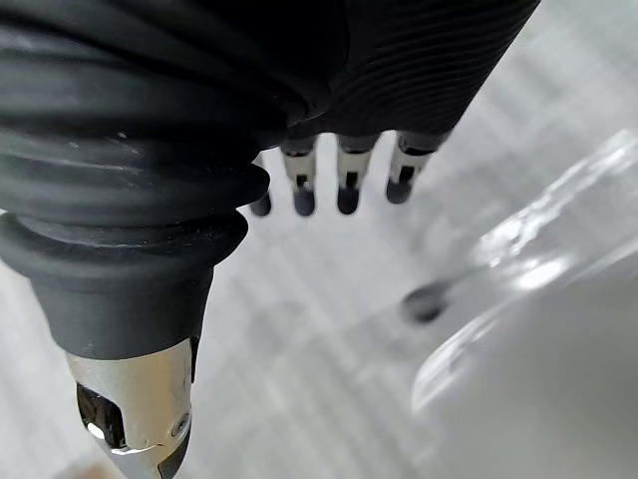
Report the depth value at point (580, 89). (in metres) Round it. 0.48 m
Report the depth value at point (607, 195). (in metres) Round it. 0.47 m
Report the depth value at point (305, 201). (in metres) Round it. 0.19 m
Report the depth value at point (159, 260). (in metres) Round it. 0.06 m
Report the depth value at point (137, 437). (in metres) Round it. 0.11 m
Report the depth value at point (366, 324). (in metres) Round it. 0.55 m
